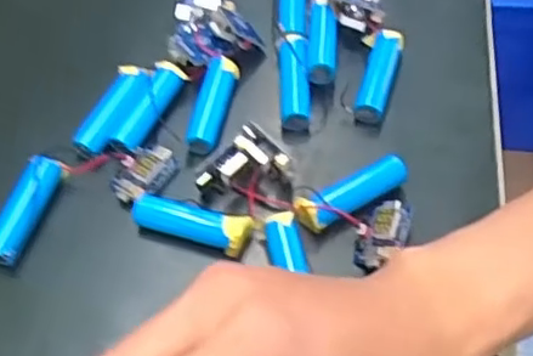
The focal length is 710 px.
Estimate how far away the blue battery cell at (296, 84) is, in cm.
35.6
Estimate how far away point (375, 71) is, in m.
0.347
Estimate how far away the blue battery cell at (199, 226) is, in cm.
31.3
